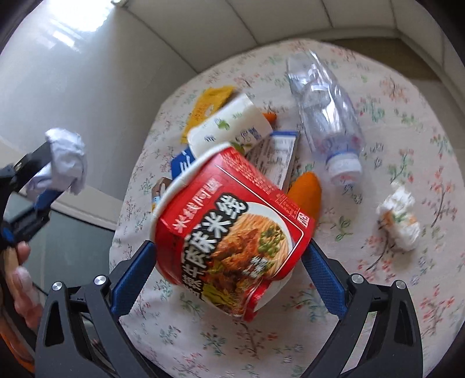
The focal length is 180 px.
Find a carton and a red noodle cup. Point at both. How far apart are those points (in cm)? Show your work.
Carton: pixel (230, 128), depth ≈ 17.0 cm
Red noodle cup: pixel (230, 233), depth ≈ 9.2 cm
Difference in the image plane ≈ 8.4 cm
Depth difference = 17.0 - 9.2 = 7.8 cm
Distance = √(difference in the image plane² + depth difference²) = √(8.4² + 7.8²) = 11.5 cm
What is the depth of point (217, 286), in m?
0.091
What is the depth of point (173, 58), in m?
0.708
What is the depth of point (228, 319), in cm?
16.2
